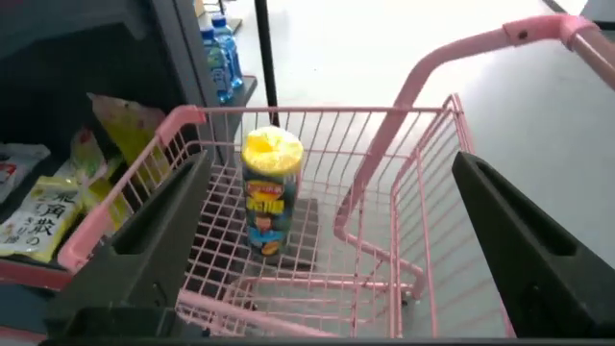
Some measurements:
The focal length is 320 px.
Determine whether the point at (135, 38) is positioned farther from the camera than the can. yes
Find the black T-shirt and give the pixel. I can't spot any black T-shirt.
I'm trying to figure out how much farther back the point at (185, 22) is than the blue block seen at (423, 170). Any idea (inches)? I can't find the blue block in this picture.
